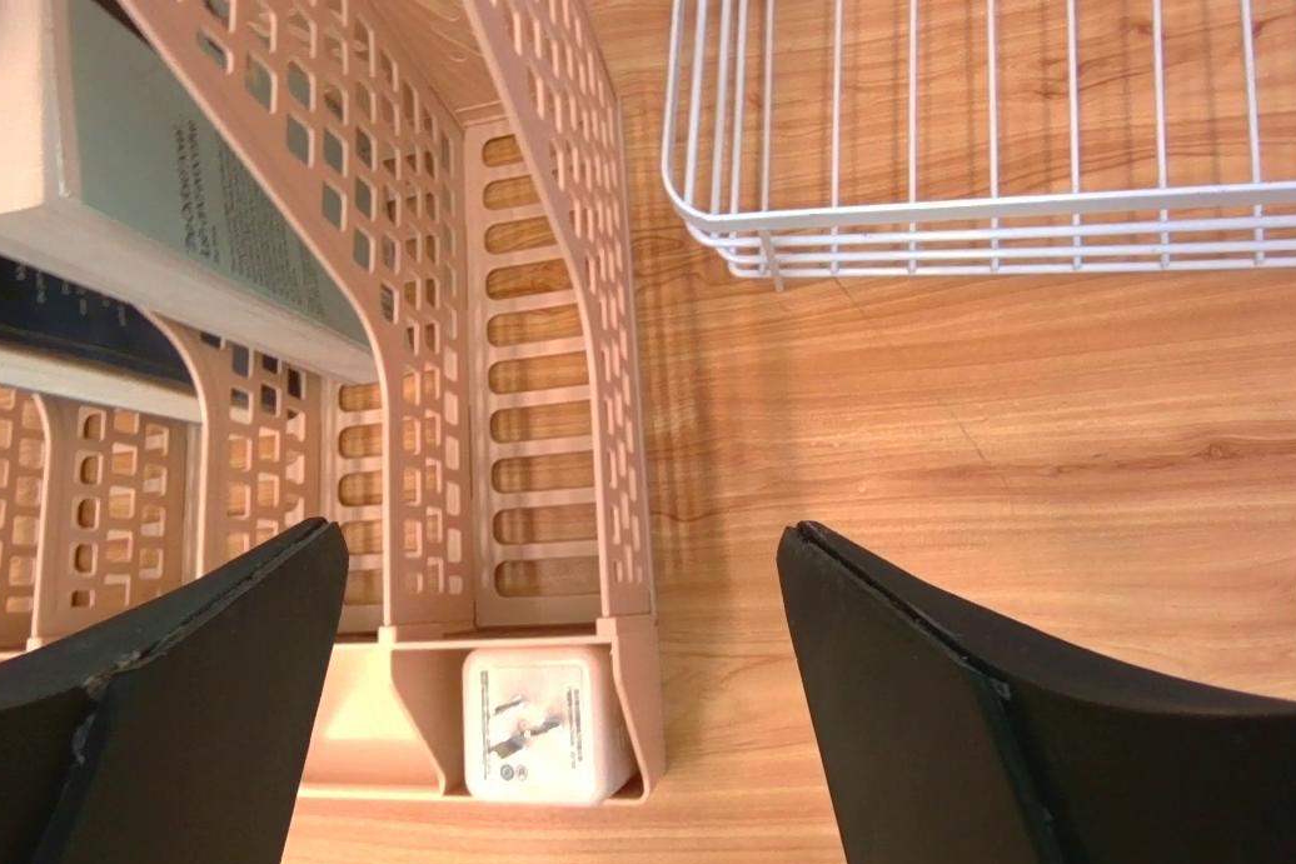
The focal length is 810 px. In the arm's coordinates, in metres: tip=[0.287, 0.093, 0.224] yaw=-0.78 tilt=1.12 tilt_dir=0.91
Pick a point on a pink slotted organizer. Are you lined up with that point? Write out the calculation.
Pink slotted organizer: pixel (422, 129)
Where the gripper would land if lowered straight down: (687, 591)
Error right in the picture ≈ -0.103 m
Error up in the picture ≈ 0.203 m
Picture right, in the arm's axes = (cos(yaw), sin(yaw)) = (cos(-0.78), sin(-0.78)) = (0.711, -0.703)
Picture up, in the arm's axes = (-sin(yaw), cos(yaw)) = (0.703, 0.711)
Move = error right × picture right + error up × picture up = -0.103 × (0.711, -0.703) + 0.203 × (0.703, 0.711) = (0.069, 0.217) m
Target = tip + move = (0.287, 0.093) + (0.069, 0.217) = (0.356, 0.310) m
Distance to move = √(0.069² + 0.217²) = 0.228 m
Lined up (within 0.02 m)? 0.228 ≥ 0.02, so no
